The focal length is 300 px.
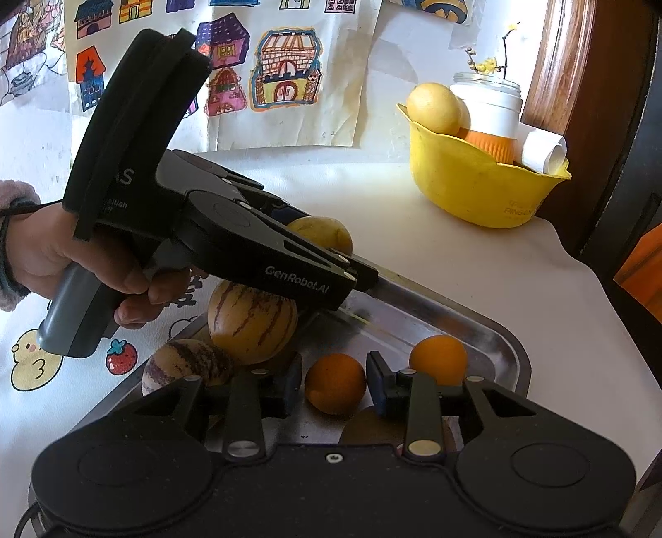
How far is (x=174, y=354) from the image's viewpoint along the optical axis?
0.425ft

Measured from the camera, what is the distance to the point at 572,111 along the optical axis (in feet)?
0.846

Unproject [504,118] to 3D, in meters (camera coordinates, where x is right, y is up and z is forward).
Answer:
(0.172, 0.168, 0.246)

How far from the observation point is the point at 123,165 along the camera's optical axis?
0.084m

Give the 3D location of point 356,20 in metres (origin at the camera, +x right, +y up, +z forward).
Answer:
(0.027, 0.306, 0.259)

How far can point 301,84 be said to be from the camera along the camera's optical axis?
1.000 feet

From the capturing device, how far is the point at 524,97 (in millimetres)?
314

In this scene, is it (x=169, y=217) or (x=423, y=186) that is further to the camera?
(x=423, y=186)

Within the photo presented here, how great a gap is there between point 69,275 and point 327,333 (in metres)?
0.164

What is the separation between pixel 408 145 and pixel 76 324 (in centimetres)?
43.4

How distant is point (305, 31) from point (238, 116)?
0.128 metres

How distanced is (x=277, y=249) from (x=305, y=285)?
2.3cm

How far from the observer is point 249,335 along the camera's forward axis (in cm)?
14.7

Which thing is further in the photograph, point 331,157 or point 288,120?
point 331,157

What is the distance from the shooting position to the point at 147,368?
5.03 inches

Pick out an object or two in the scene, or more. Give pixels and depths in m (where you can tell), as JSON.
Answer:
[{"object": "small orange", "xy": [336, 383], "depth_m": 0.134}, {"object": "tray", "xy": [497, 344], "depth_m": 0.193}, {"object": "brown fruit", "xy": [372, 426]}]

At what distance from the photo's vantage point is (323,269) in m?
0.136

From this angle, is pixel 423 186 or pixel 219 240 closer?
pixel 219 240
